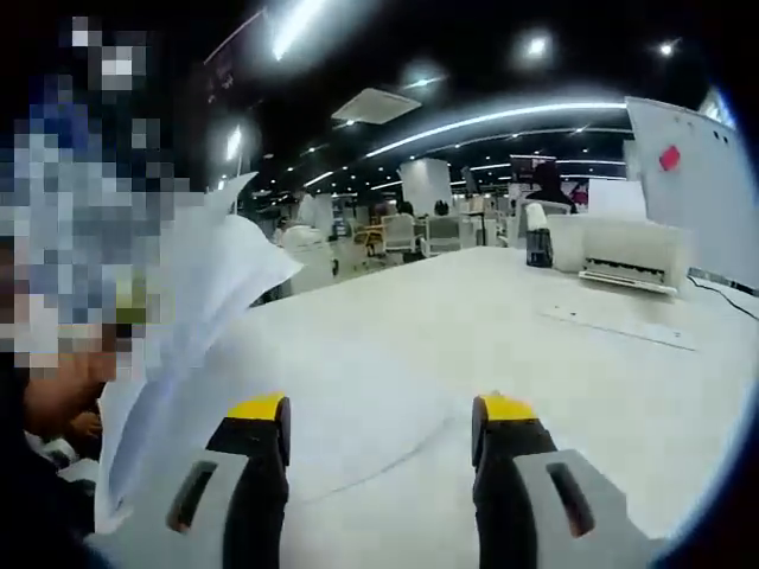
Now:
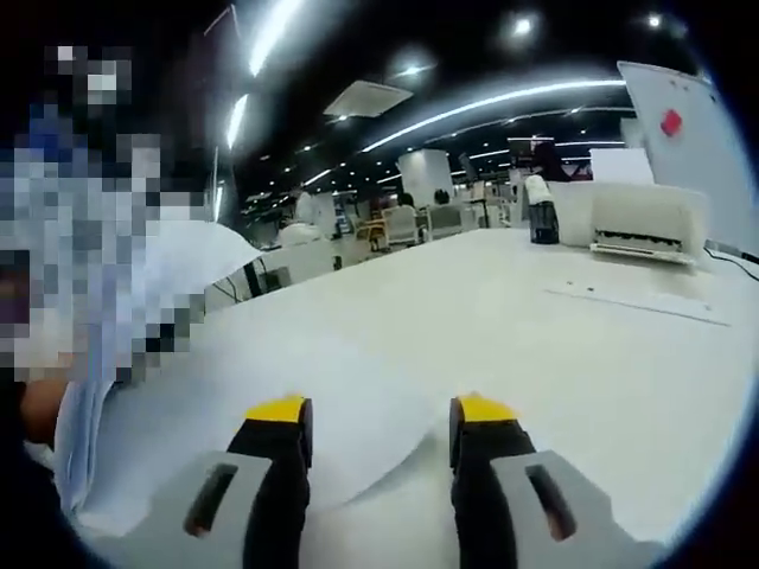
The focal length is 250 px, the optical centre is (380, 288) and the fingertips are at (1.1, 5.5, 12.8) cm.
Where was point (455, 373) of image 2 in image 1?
[457, 379]
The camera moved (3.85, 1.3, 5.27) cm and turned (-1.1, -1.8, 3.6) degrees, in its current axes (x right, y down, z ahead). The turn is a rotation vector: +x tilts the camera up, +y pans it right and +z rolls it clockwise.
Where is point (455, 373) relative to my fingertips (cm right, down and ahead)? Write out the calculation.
Match in image 1: (457, 379)
Lens distortion: too large to triangulate
Depth ≈ 16.1 cm
Right of the camera ≈ 5.2 cm
Down from the camera ≈ 6.0 cm
Offset = (right, down, depth) - fingertips = (5.2, 6.0, 16.1) - (1.1, 5.5, 12.8) = (4.1, 0.5, 3.3) cm
Would closing now pinch that exact spot? no
